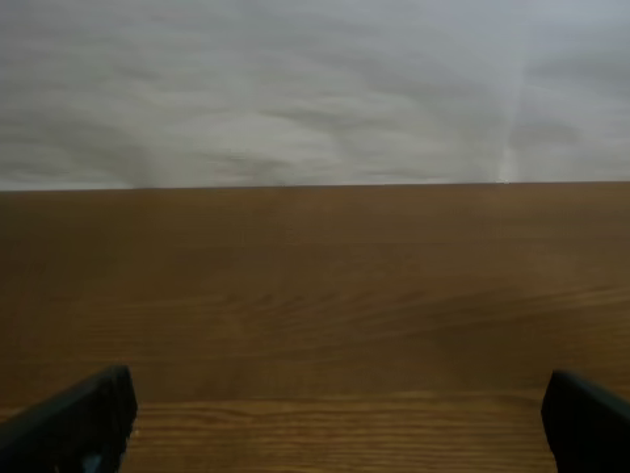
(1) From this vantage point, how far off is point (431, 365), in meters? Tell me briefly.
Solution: In this image, the depth of point (431, 365) is roughly 0.331 meters.
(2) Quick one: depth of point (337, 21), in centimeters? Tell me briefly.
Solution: In camera coordinates, point (337, 21) has a depth of 53.7 centimeters.
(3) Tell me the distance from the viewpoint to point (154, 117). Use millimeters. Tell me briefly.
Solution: The distance from the camera to point (154, 117) is 598 millimeters.
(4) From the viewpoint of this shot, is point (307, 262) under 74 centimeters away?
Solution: Yes.
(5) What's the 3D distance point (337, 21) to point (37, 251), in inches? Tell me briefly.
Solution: Between point (337, 21) and point (37, 251), the distance is 17.8 inches.
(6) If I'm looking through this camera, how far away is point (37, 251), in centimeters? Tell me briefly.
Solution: From the lens, point (37, 251) is about 49.6 centimeters away.
